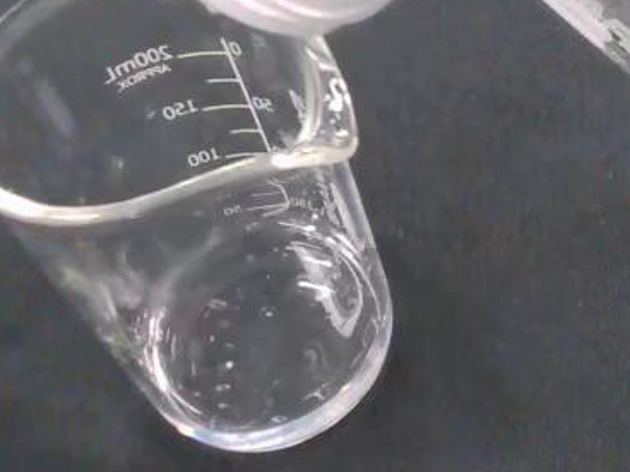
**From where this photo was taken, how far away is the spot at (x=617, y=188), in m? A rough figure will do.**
around 0.27 meters

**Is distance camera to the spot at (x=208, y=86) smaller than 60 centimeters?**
yes

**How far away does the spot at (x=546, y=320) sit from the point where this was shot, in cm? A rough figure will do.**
around 25 centimeters

